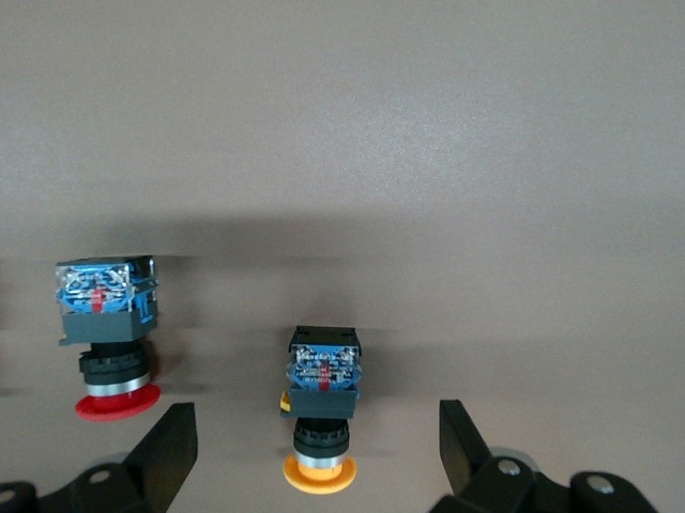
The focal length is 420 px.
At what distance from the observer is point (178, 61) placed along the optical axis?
0.20 meters

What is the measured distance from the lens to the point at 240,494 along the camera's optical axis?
0.25m

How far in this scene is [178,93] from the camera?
20.8 cm

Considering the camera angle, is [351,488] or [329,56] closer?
[329,56]

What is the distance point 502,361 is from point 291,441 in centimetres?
13.1

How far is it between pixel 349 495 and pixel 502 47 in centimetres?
26.5

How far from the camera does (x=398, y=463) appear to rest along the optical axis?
246 mm

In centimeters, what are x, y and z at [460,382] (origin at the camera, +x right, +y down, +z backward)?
(6.6, 7.1, -23.7)

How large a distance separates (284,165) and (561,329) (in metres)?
0.18

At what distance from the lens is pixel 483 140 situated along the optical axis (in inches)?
8.43

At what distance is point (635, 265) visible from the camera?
22.7 cm

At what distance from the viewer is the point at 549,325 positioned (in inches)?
9.12

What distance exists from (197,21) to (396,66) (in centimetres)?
10.1

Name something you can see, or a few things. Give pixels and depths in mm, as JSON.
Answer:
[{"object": "yellow button", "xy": [320, 410], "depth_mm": 206}]

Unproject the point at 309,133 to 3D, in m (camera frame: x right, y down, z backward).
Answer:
(-0.018, -0.064, -0.212)

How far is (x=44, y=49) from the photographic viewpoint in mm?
203

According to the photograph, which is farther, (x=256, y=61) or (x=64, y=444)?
(x=64, y=444)

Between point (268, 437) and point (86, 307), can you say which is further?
point (268, 437)
